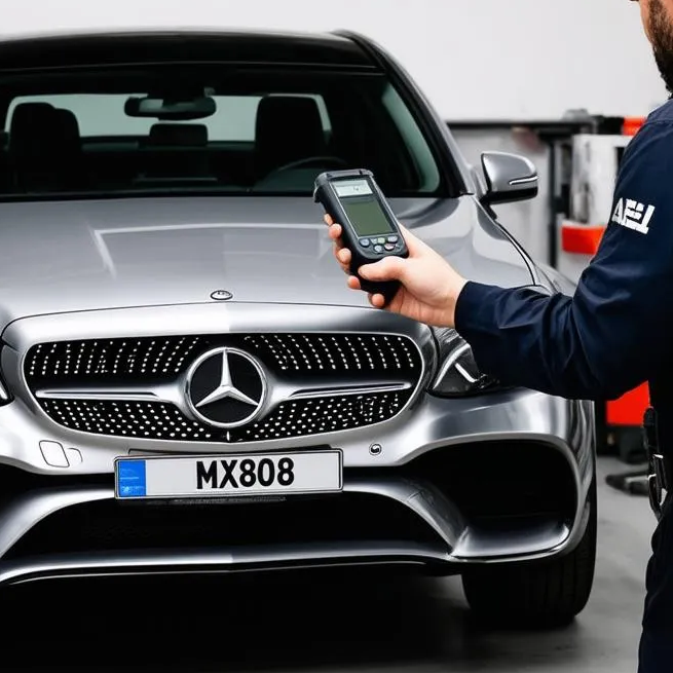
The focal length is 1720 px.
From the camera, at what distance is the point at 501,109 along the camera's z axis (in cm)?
859

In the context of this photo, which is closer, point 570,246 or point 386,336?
point 386,336

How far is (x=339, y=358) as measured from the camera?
339 cm

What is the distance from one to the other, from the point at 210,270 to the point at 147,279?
0.43 ft

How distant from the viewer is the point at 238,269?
3487 millimetres

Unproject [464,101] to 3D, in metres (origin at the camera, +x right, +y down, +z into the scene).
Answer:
(0.64, -1.18, 8.55)

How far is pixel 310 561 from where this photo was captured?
11.1 ft

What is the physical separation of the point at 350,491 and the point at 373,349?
0.28 meters

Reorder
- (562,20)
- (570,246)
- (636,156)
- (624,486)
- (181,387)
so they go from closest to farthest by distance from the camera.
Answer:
(636,156), (181,387), (624,486), (570,246), (562,20)

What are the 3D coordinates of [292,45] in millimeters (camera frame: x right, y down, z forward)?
(-121, -793, 4657)

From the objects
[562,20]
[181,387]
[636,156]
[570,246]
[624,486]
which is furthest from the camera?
[562,20]

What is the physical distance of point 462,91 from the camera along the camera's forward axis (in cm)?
856

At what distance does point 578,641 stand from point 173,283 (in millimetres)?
1259

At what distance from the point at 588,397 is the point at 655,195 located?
0.75 ft

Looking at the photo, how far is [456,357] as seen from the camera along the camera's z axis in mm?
3429

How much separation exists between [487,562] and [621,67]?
223 inches

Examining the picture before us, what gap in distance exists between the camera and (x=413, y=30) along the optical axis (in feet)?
27.8

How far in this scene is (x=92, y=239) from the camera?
3.71 metres

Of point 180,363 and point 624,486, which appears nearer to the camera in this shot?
point 180,363

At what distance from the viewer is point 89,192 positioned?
418cm

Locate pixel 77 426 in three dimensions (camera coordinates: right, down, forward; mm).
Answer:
(-496, 173, 3309)

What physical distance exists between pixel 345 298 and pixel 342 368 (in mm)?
139

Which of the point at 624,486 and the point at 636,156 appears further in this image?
the point at 624,486
